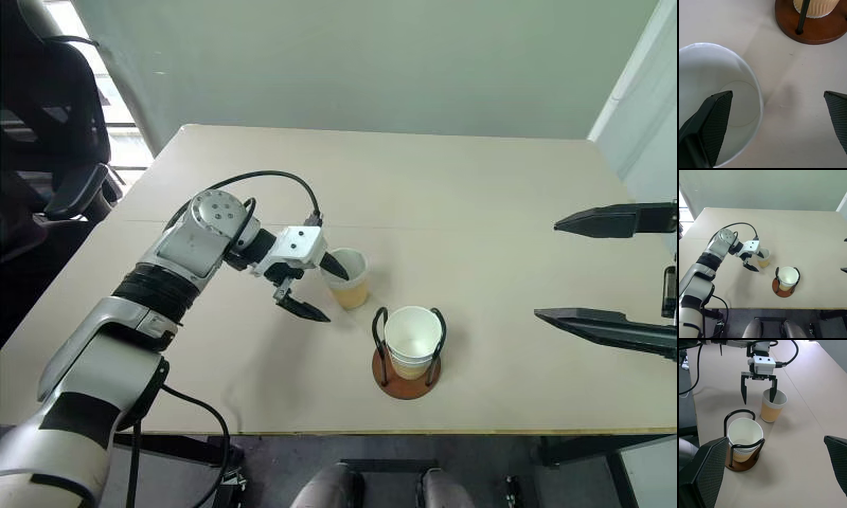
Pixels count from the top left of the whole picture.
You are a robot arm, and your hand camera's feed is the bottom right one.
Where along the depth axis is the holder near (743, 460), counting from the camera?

12.9 in

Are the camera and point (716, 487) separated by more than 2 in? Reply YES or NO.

YES

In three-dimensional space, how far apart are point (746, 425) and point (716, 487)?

9.1 in

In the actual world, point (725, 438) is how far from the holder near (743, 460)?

9.5 in

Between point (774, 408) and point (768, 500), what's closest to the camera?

point (768, 500)

